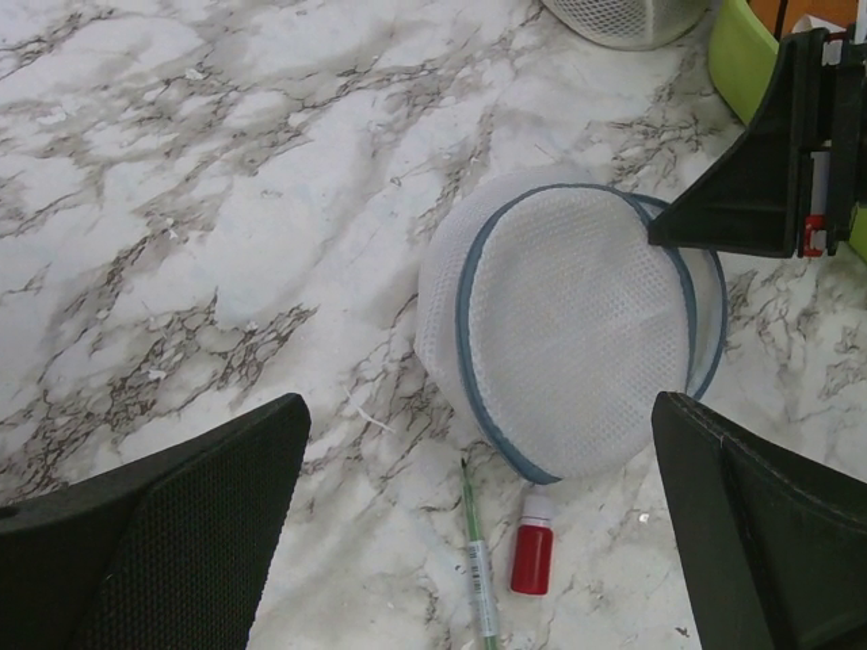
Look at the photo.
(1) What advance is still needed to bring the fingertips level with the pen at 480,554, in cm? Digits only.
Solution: 2.9
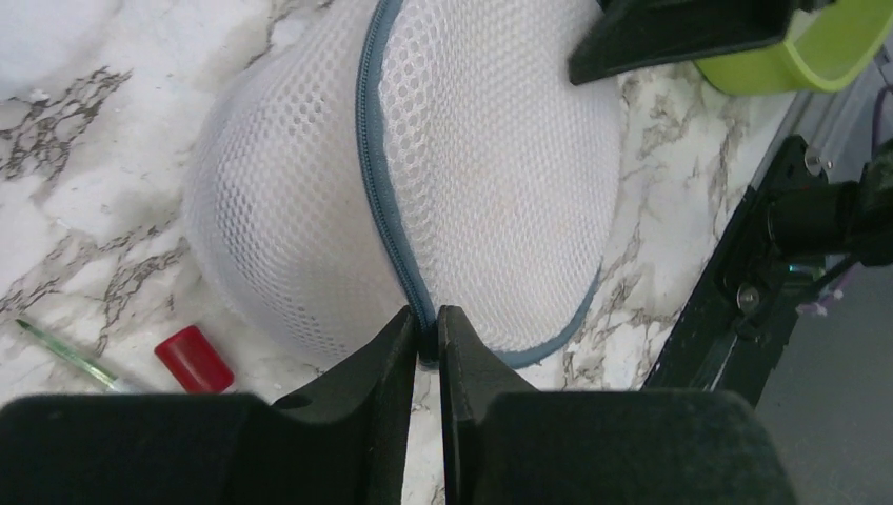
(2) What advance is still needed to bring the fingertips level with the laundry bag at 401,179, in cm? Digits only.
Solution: 2.3
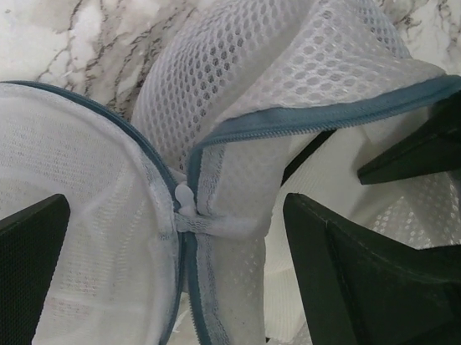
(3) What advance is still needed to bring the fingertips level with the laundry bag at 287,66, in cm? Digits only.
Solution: 1.2
